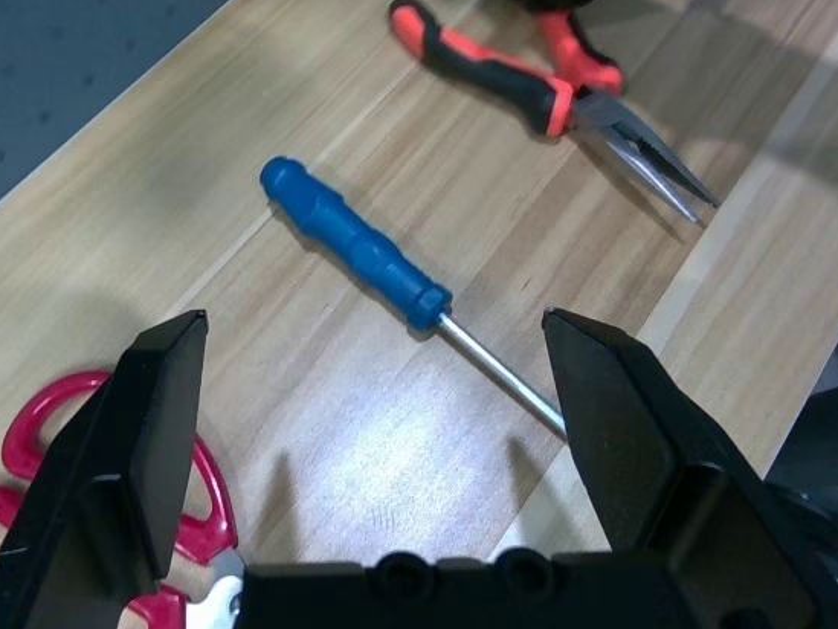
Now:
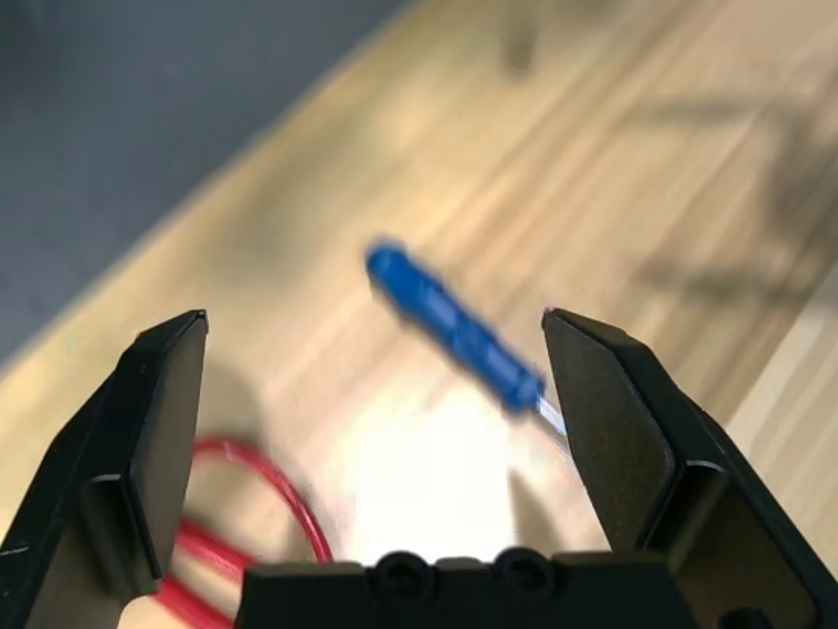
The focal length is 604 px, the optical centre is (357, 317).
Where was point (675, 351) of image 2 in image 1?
[589, 257]
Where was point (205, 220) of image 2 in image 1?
[92, 143]
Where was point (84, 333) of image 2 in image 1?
out of view
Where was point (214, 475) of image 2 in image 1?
hidden
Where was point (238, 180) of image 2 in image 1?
[129, 100]
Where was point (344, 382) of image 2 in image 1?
[240, 306]
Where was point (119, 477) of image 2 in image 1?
on the gripper
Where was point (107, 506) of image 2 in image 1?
on the gripper
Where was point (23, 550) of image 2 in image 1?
on the gripper
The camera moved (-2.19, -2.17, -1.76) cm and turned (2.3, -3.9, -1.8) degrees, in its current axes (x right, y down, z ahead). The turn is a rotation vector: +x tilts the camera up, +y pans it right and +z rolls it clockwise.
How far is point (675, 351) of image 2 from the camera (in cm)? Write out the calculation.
Same point in image 1: (589, 257)
Lens distortion: small
Corrected for the turn = (589, 257) rotated by (-2.3, 3.9, 1.8) degrees = (638, 288)
Parallax in y = 288 - 351 = -63 px
Pixels from centre = 288 - 317 = -29 px
Depth = (focal length * move down - pixels from centre * move ahead) / parallax = (604 * (-2.17) - (-29) * (-1.76)) / (-63) = (-1310.68 - 51.04) / (-63) = -1361.72 / (-63) = 21.6 cm
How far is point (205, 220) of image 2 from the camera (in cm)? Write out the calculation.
Same point in image 1: (92, 143)
Lens distortion: small
Corrected for the turn = (92, 143) rotated by (-2.3, 3.9, 1.8) degrees = (147, 166)
Parallax in x = 147 - 205 = -58 px
Pixels from centre = 147 - 357 = -210 px
Depth = (focal length * move right - pixels from centre * move ahead) / parallax = (604 * (-2.19) - (-210) * (-1.76)) / (-58) = (-1322.76 - 369.6) / (-58) = -1692.36 / (-58) = 29.2 cm
